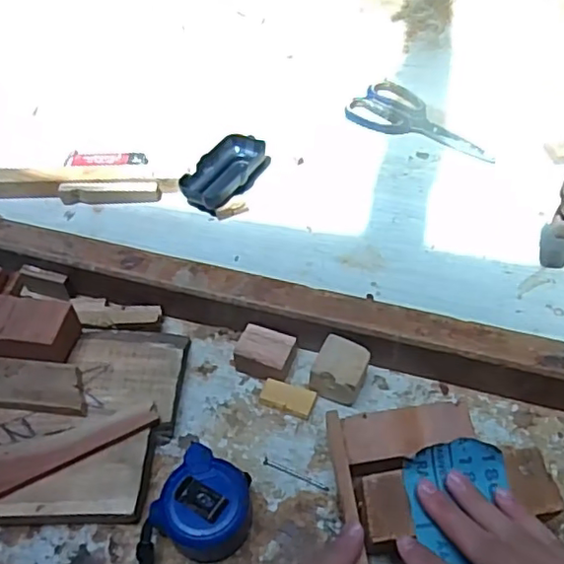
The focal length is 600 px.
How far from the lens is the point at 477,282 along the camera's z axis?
565 mm

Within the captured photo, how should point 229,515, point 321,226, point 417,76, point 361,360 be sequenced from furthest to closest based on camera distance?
1. point 417,76
2. point 321,226
3. point 361,360
4. point 229,515

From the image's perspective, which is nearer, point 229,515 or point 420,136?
point 229,515

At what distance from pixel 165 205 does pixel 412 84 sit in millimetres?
366

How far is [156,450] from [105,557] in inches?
3.16

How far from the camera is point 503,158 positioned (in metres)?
0.68

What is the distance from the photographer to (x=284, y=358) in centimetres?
48.5

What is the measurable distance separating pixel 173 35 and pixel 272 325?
1.778 ft

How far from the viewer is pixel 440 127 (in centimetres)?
70.4

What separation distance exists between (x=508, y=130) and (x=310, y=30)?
12.63 inches

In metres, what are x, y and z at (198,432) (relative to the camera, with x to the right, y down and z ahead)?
(-0.065, 0.118, 0.471)

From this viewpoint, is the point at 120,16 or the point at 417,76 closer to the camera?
the point at 417,76

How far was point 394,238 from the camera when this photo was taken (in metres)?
0.60

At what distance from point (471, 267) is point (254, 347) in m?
0.23

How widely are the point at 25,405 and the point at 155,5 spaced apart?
68.0cm

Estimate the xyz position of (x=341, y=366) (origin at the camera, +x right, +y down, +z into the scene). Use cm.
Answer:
(4.6, 6.5, 46.5)

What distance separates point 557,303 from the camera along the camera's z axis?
54.7 cm

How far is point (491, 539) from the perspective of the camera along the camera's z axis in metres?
0.35

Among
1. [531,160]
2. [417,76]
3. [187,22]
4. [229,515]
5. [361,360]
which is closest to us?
[229,515]

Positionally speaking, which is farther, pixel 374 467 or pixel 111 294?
pixel 111 294

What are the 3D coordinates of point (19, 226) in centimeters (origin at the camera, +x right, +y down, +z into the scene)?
(-24.4, -5.2, 55.8)

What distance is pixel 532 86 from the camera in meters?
0.78

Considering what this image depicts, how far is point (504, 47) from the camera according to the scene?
836 millimetres
